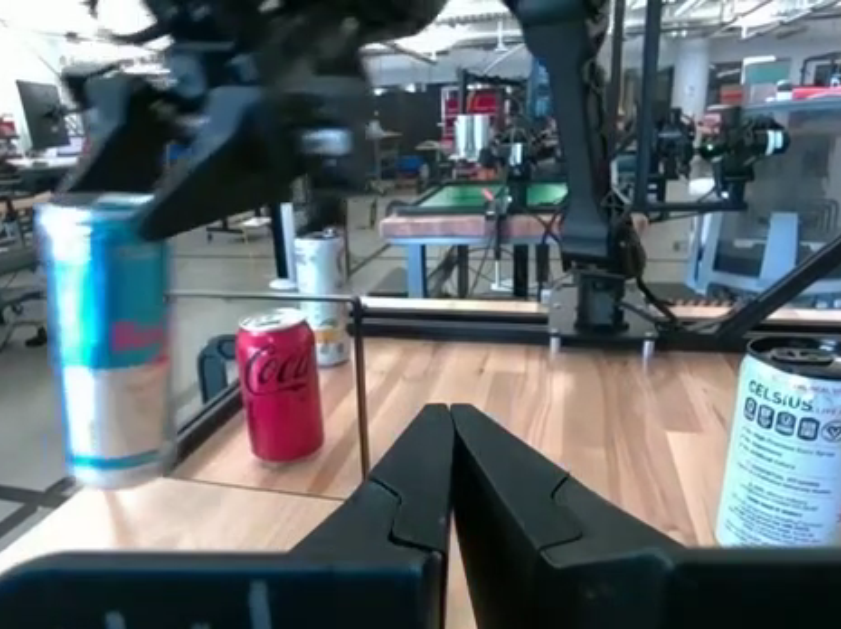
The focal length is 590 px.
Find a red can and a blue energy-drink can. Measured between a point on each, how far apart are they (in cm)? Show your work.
Red can: pixel (275, 335), depth: about 46.7 cm
Blue energy-drink can: pixel (107, 268), depth: about 24.0 cm
Offset across the image: about 3.6 cm
Depth offset = 46.7 - 24.0 = 22.7 cm
Straight-line distance = sqrt(offset across the image^2 + depth offset^2) = sqrt(3.6^2 + 22.7^2) = 23.0 cm
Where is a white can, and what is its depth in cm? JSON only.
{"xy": [811, 394], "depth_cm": 25.5}
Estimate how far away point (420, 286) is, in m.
1.883
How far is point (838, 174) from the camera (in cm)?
223.8
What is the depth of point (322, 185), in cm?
28.6
